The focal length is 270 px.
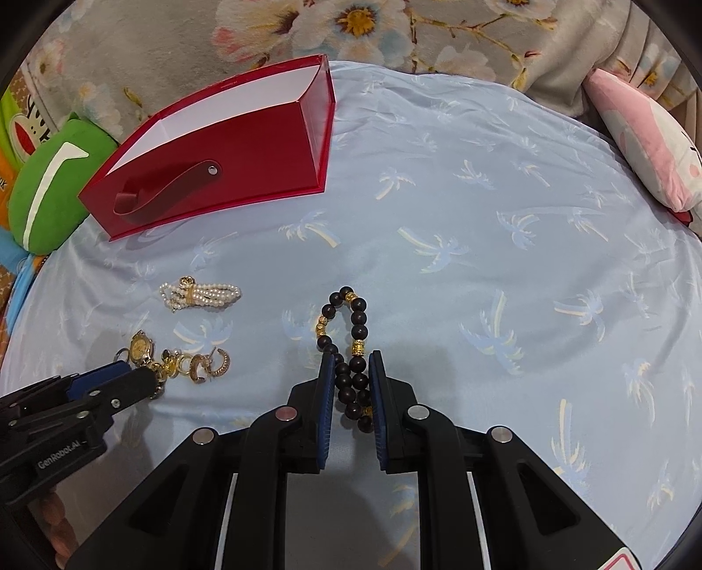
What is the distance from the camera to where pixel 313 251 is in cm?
19.5

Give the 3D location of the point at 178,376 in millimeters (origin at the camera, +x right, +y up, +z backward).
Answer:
(-113, -53, -145)

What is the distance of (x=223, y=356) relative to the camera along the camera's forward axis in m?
0.151

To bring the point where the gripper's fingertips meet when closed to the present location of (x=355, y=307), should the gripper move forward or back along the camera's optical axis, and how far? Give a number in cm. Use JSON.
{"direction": "forward", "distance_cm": 1.9}

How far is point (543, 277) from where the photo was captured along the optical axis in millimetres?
160

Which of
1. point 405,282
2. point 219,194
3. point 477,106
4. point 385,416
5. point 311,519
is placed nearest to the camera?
point 385,416

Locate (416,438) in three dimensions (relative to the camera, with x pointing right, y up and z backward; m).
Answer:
(0.018, -0.041, -0.068)

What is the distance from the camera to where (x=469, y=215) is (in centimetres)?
20.4

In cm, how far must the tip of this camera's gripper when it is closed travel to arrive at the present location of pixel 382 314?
4.1

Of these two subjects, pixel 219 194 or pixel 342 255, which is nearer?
pixel 342 255

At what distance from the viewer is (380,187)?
0.234m

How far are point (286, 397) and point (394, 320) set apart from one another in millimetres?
74

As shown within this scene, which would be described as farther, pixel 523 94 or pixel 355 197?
pixel 523 94

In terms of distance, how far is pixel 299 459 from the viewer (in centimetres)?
6.2

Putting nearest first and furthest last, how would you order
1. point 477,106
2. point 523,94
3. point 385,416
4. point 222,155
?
point 385,416
point 222,155
point 477,106
point 523,94

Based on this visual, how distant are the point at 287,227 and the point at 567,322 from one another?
0.222 meters

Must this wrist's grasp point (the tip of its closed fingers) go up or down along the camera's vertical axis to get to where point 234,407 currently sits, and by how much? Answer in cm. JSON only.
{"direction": "down", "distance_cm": 2.6}

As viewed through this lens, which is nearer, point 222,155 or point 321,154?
point 222,155

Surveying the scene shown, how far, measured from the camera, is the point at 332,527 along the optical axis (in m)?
0.092

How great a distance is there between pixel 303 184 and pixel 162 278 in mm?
156

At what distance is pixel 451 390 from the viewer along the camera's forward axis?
127mm

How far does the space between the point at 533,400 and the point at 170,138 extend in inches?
24.61

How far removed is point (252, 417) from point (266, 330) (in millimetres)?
54

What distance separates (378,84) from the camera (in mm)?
331

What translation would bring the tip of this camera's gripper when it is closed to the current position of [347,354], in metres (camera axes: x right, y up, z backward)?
(-0.004, 0.004, -0.016)

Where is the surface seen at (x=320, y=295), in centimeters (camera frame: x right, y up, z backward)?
(-2.0, -0.1, -17.1)
